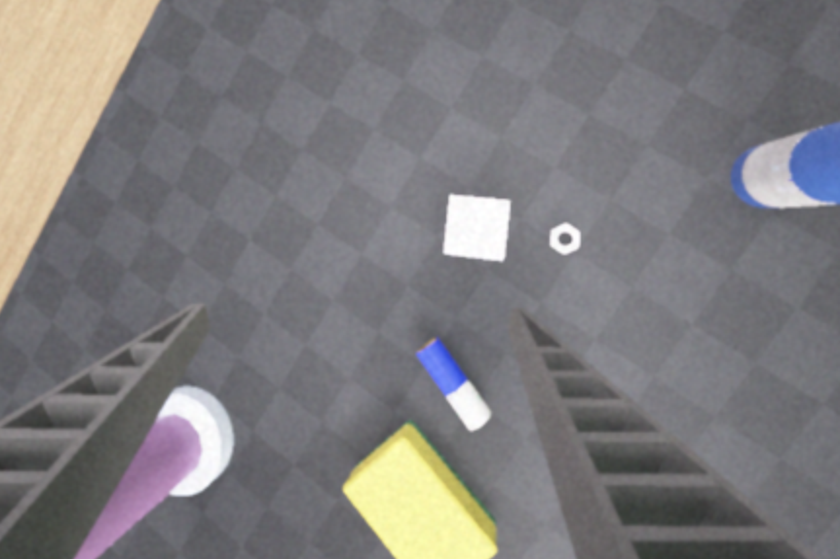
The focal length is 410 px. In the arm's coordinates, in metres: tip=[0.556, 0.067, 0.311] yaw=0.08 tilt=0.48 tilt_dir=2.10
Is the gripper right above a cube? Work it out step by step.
Cube: at (476, 226)
Going straight down, the gripper lands at: (457, 250)
Offset right in the image ≈ 0.018 m
Offset up in the image ≈ 0.021 m
Image right, in the arm's axes = (cos(yaw), sin(yaw)) = (cos(0.08), sin(0.08)) = (0.997, 0.080)
Image up, in the arm's axes = (-sin(yaw), cos(yaw)) = (-0.080, 0.997)
Move = offset right × image right + offset up × image up = 0.018 × (0.997, 0.080) + 0.021 × (-0.080, 0.997) = (0.016, 0.022) m
Goal = tip + move = (0.556, 0.067) + (0.016, 0.022) = (0.572, 0.089) m
Distance to move = √(0.016² + 0.022²) = 0.027 m
Lined up (within 0.02 m)? 0.027 ≥ 0.02, so no
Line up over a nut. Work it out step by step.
Nut: at (573, 238)
Going straight down, the gripper lands at: (457, 250)
Offset right in the image ≈ 0.089 m
Offset up in the image ≈ 0.013 m
Image right, in the arm's axes = (cos(yaw), sin(yaw)) = (cos(0.08), sin(0.08)) = (0.997, 0.080)
Image up, in the arm's axes = (-sin(yaw), cos(yaw)) = (-0.080, 0.997)
Move = offset right × image right + offset up × image up = 0.089 × (0.997, 0.080) + 0.013 × (-0.080, 0.997) = (0.088, 0.020) m
Goal = tip + move = (0.556, 0.067) + (0.088, 0.020) = (0.644, 0.087) m
Distance to move = √(0.088² + 0.020²) = 0.090 m
Lined up before moving (within 0.02 m)? 0.090 ≥ 0.02, so no
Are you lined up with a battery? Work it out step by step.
Battery: at (455, 384)
Going straight down, the gripper lands at: (457, 250)
Offset right in the image ≈ 0.002 m
Offset up in the image ≈ -0.101 m
Image right, in the arm's axes = (cos(yaw), sin(yaw)) = (cos(0.08), sin(0.08)) = (0.997, 0.080)
Image up, in the arm's axes = (-sin(yaw), cos(yaw)) = (-0.080, 0.997)
Move = offset right × image right + offset up × image up = 0.002 × (0.997, 0.080) + (-0.101) × (-0.080, 0.997) = (0.010, -0.101) m
Goal = tip + move = (0.556, 0.067) + (0.010, -0.101) = (0.566, -0.034) m
Distance to move = √(0.010² + (-0.101)²) = 0.101 m
Lined up (within 0.02 m)? 0.101 ≥ 0.02, so no
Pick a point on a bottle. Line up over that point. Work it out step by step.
Bottle: at (837, 164)
Going straight down, the gripper lands at: (457, 250)
Offset right in the image ≈ 0.204 m
Offset up in the image ≈ 0.056 m
Image right, in the arm's axes = (cos(yaw), sin(yaw)) = (cos(0.08), sin(0.08)) = (0.997, 0.080)
Image up, in the arm's axes = (-sin(yaw), cos(yaw)) = (-0.080, 0.997)
Move = offset right × image right + offset up × image up = 0.204 × (0.997, 0.080) + 0.056 × (-0.080, 0.997) = (0.199, 0.072) m
Goal = tip + move = (0.556, 0.067) + (0.199, 0.072) = (0.755, 0.139) m
Distance to move = √(0.199² + 0.072²) = 0.212 m
Lined up before moving (within 0.02 m)? 0.212 ≥ 0.02, so no
